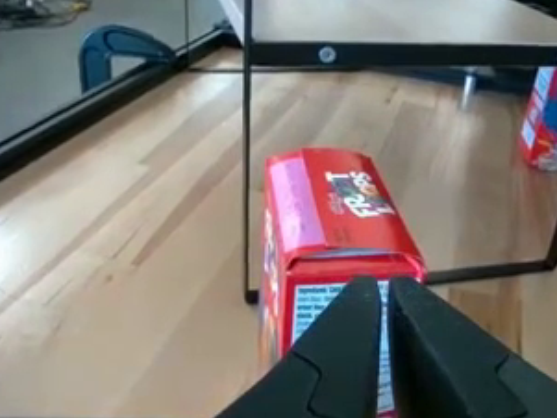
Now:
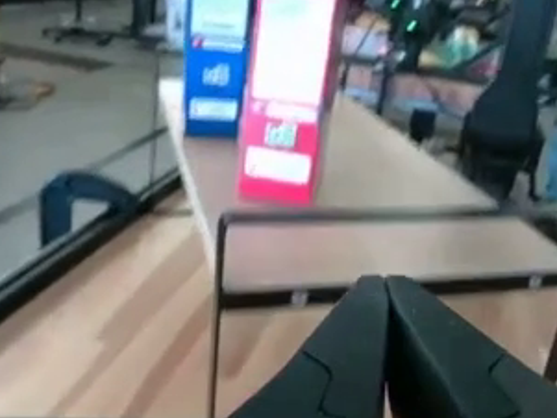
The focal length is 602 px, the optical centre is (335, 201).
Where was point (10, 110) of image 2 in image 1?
[49, 25]
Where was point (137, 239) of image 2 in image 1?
[176, 90]
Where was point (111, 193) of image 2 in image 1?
[148, 46]
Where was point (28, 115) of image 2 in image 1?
[67, 29]
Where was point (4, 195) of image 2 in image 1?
[49, 106]
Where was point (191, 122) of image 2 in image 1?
out of view
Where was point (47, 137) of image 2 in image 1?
hidden
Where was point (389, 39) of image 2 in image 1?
out of view
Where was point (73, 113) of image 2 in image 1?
hidden
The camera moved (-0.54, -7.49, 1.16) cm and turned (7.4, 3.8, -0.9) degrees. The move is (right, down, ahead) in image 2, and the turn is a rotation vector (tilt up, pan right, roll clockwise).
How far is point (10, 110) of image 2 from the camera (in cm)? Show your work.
In image 1: (49, 25)
Lens distortion: small
With the camera's turn undone = (49, 25) rotated by (-7.4, -3.8, 0.9) degrees = (10, 98)
Parallax in y = 98 - 110 = -12 px
Pixels from centre = 98 - 201 = -103 px
Depth = (focal length * move down - pixels from centre * move ahead) / parallax = (602 * (-7.49) - (-103) * 1.16) / (-12) = (-4508.98 - (-119.48)) / (-12) = -4389.5 / (-12) = 365.8 cm
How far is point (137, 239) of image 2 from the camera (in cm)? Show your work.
In image 1: (176, 90)
Lens distortion: small
With the camera's turn undone = (176, 90) rotated by (-7.4, -3.8, 0.9) degrees = (136, 165)
Parallax in y = 165 - 239 = -74 px
Pixels from centre = 165 - 201 = -36 px
Depth = (focal length * move down - pixels from centre * move ahead) / parallax = (602 * (-7.49) - (-36) * 1.16) / (-74) = (-4508.98 - (-41.76)) / (-74) = -4467.22 / (-74) = 60.4 cm
